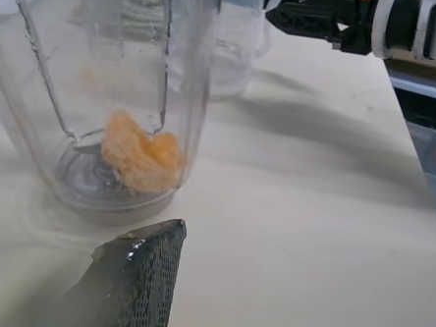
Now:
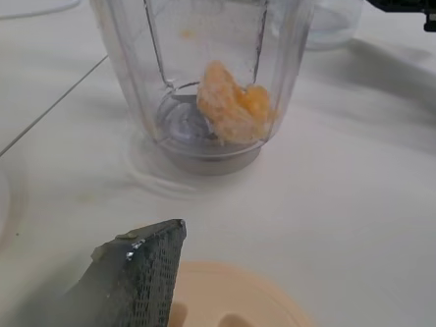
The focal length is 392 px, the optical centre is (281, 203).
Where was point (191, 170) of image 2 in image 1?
[101, 222]
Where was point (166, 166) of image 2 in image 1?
[72, 219]
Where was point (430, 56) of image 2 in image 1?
[332, 87]
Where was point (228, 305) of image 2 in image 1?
out of view
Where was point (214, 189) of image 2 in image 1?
hidden
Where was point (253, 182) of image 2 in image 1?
hidden
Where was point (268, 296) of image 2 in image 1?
out of view
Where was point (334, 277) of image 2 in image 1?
[258, 317]
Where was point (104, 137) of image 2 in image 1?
out of view
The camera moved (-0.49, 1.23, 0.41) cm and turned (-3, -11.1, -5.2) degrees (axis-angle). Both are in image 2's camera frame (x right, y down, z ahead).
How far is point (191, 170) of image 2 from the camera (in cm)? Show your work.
In image 1: (101, 222)
Lens distortion: small
With the camera's turn undone = (101, 222) rotated by (3, 11.1, 5.2) degrees = (186, 189)
Parallax in y = 189 - 170 = 19 px
Pixels from centre = 189 - 203 = -14 px
Depth = (focal length × move down - pixels from centre × move ahead) / parallax = (392 × 1.23 - (-14) × 0.41) / 19 = (482.16 - (-5.74)) / 19 = 487.9 / 19 = 25.7 cm
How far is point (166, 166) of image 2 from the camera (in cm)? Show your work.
In image 1: (72, 219)
Lens distortion: small
With the camera's turn undone = (72, 219) rotated by (3, 11.1, 5.2) degrees = (162, 184)
Parallax in y = 184 - 166 = 18 px
Pixels from centre = 184 - 203 = -19 px
Depth = (focal length × move down - pixels from centre × move ahead) / parallax = (392 × 1.23 - (-19) × 0.41) / 18 = (482.16 - (-7.79)) / 18 = 489.95 / 18 = 27.2 cm
